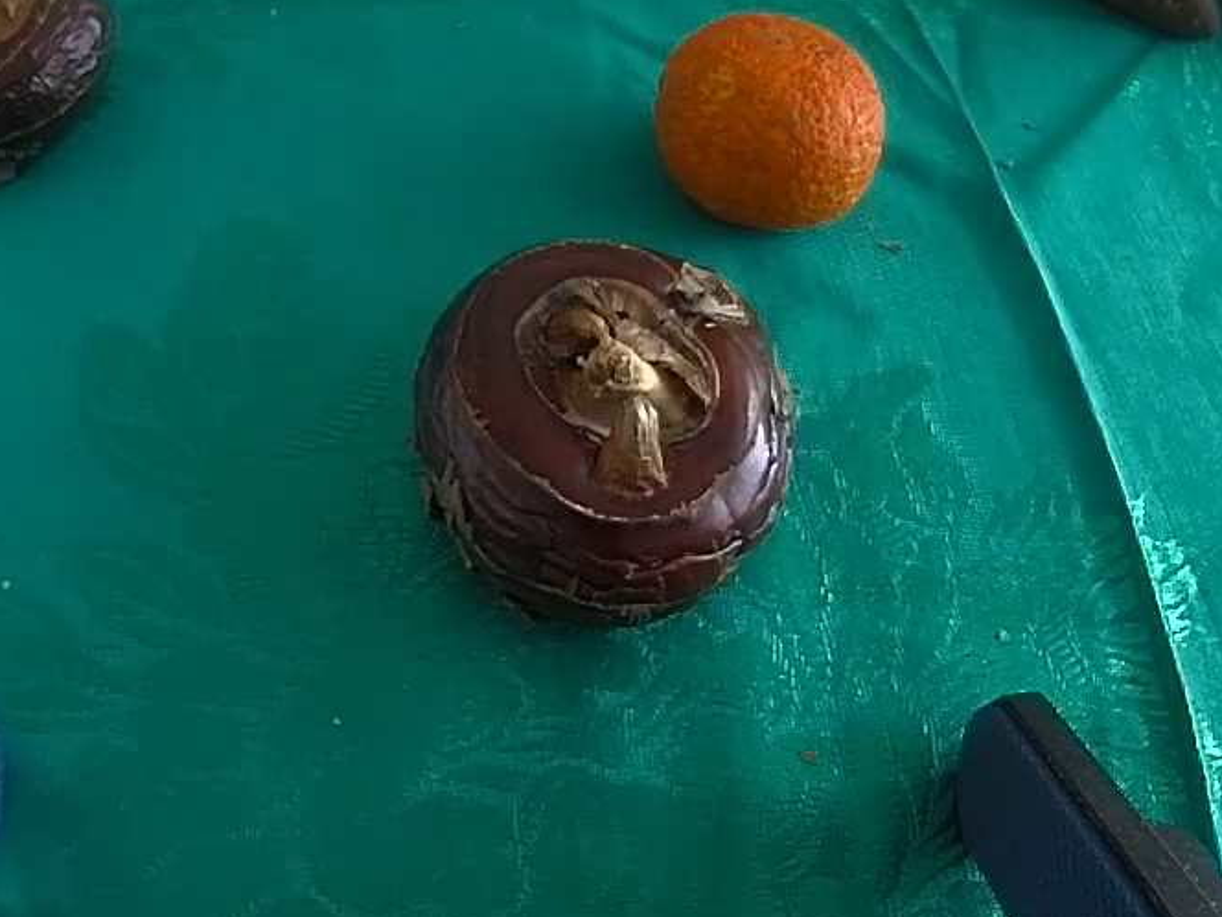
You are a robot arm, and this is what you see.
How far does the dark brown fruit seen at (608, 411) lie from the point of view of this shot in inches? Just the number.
4.4

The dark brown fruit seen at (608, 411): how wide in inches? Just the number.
1.6

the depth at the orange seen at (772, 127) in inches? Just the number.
5.6

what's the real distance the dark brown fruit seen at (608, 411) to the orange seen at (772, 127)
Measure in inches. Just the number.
2.1

